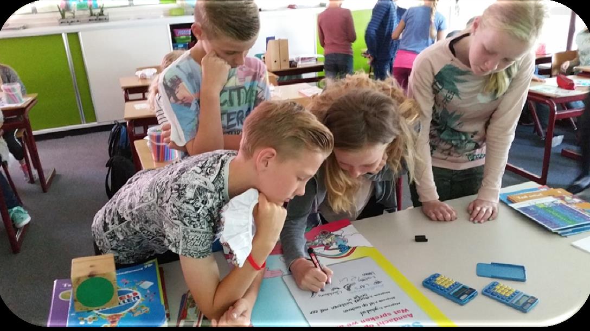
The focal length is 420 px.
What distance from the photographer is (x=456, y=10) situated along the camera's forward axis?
75 cm

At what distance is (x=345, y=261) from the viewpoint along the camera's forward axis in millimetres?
916

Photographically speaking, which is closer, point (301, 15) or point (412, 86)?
point (301, 15)

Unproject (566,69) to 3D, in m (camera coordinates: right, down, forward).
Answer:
(1.36, -0.48, 2.12)

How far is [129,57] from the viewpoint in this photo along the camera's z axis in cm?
129

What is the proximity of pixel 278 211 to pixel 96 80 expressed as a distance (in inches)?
36.7

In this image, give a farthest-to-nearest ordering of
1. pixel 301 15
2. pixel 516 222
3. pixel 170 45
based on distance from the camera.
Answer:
1. pixel 516 222
2. pixel 170 45
3. pixel 301 15

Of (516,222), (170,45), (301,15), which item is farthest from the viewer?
(516,222)

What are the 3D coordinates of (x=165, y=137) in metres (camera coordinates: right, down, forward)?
(-0.34, -0.07, 1.11)

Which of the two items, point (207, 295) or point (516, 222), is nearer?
point (207, 295)

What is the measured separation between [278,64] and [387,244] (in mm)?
704

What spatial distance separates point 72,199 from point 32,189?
243mm

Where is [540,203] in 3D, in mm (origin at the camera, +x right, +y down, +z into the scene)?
(651, 101, 1117)

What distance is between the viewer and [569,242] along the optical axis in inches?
37.5

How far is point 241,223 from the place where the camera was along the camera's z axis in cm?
70

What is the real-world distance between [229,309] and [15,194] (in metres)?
1.39

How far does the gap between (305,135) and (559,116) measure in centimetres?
227

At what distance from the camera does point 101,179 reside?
2054 mm

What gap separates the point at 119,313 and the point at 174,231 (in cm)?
18

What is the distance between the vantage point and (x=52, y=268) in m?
1.79

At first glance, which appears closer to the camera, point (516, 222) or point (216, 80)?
point (216, 80)

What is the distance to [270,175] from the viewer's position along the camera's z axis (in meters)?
0.71

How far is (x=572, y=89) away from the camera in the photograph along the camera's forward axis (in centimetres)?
243
